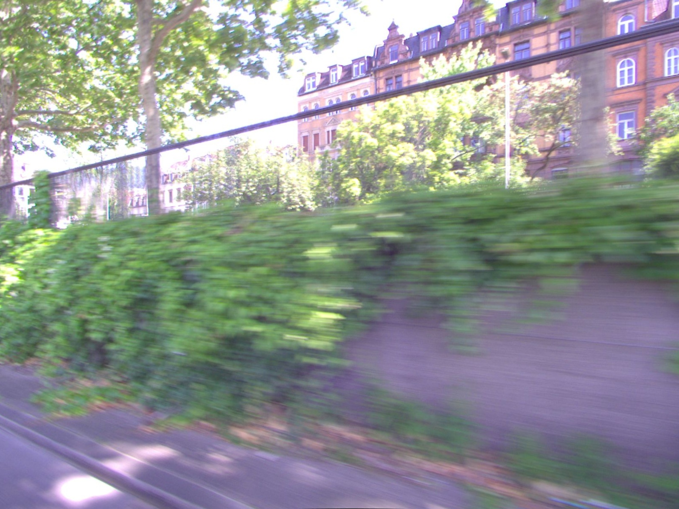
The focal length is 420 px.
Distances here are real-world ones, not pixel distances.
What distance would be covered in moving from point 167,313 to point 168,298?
0.53ft

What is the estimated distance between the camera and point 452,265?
2635 millimetres

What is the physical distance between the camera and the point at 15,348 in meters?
5.68

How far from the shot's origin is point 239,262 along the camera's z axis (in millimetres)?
3184

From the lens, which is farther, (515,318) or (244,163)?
(244,163)

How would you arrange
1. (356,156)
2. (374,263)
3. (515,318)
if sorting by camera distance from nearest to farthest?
(515,318) < (374,263) < (356,156)

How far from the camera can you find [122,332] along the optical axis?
404cm

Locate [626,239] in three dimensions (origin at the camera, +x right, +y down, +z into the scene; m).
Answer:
(1.44, -0.07, 2.05)

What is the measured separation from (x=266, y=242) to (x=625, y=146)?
2452mm

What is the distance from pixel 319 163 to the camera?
146 inches

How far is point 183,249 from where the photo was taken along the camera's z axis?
381 centimetres

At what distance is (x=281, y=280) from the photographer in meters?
3.15

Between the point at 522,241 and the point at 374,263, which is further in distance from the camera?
the point at 374,263

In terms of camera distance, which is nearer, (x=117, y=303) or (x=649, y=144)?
(x=649, y=144)

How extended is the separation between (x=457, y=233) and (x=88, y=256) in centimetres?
401

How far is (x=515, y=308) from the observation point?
2639 mm

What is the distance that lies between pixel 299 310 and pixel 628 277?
2.13 metres

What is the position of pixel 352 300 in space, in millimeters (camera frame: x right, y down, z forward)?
(97, 326, 3034)

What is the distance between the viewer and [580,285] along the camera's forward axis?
2.45m

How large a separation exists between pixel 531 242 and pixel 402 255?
0.89 m

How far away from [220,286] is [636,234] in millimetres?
2648

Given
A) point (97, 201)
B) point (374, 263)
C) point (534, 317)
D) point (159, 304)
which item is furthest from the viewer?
point (97, 201)

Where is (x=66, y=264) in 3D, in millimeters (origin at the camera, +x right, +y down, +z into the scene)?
(-3251, 112, 5056)
